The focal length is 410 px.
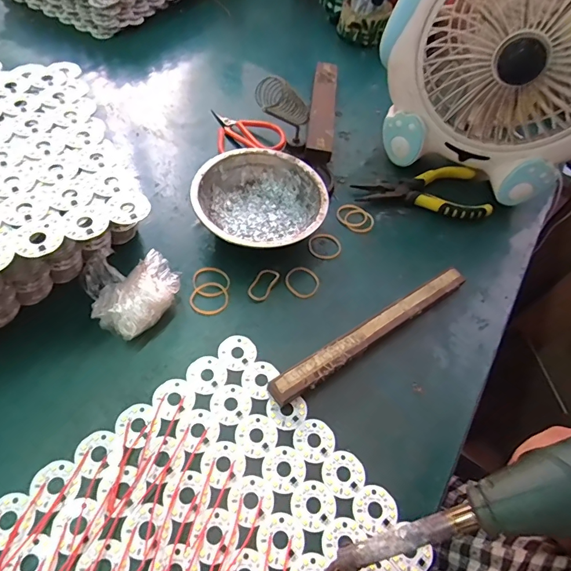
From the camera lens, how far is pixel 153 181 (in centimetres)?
43.3

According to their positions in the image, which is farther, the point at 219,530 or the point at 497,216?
the point at 497,216

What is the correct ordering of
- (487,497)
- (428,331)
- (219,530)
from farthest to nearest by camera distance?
(428,331)
(219,530)
(487,497)

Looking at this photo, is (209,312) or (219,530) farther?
(209,312)

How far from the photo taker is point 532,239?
0.45m

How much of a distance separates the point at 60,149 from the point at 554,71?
0.42m

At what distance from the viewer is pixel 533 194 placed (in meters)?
0.44

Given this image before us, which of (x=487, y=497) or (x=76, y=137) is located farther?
(x=76, y=137)

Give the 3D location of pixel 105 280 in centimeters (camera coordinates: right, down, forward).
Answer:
(-15.9, -0.4, 35.8)

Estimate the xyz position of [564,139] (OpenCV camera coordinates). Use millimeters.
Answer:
(268, -140, 397)

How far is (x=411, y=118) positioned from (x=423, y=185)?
74 millimetres

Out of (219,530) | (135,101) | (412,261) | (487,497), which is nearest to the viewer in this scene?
(487,497)

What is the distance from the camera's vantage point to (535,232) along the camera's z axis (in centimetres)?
45.5

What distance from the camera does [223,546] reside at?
0.26 m

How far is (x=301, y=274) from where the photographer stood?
0.39m

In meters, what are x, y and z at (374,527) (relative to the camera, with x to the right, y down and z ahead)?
(0.060, 0.165, 0.277)

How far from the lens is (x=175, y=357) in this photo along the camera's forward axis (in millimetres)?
330

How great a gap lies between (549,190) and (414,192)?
142mm

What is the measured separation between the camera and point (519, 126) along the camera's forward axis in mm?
432

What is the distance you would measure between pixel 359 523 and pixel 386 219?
0.955 ft

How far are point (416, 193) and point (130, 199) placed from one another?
11.80 inches

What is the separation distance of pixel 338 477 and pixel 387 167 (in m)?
0.35

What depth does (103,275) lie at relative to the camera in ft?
1.18
